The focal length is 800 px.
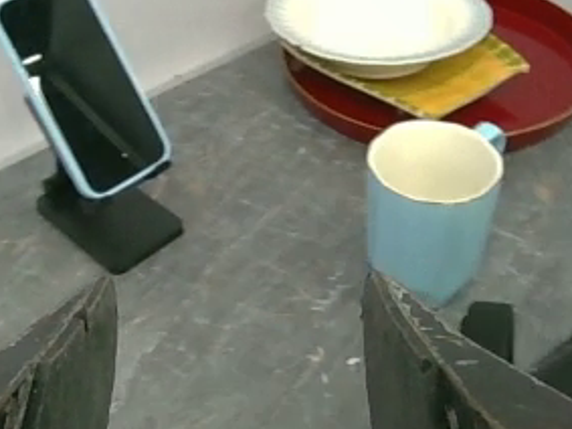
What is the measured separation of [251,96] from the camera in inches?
29.73

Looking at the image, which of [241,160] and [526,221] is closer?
[526,221]

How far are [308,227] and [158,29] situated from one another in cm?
28.3

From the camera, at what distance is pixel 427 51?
69.0cm

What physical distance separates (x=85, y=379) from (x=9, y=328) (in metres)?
0.468

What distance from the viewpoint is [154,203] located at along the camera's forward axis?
24.82 inches

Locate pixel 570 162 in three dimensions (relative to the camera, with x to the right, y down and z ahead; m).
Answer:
(0.237, -0.043, 0.669)

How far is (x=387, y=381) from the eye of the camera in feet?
0.403

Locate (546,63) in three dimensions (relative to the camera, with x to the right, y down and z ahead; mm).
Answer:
(253, -147, 777)

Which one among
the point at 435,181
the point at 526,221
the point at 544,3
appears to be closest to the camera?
the point at 435,181

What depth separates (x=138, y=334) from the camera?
1.783 ft

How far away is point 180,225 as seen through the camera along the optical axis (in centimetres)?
61.4

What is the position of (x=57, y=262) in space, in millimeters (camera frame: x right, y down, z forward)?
(-174, 36, 596)

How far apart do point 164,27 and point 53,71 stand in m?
0.259

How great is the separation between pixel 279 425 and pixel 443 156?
19.8 cm

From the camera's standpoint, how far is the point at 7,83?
68.6 centimetres

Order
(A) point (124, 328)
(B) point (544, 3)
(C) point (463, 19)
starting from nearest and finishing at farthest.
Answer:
(A) point (124, 328), (C) point (463, 19), (B) point (544, 3)

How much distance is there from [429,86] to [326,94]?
9.3 centimetres

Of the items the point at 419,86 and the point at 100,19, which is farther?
the point at 419,86

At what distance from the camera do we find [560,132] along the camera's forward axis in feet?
2.297

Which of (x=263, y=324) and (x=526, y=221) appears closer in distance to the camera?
(x=263, y=324)

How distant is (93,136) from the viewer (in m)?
0.547

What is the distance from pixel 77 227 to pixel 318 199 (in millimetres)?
192
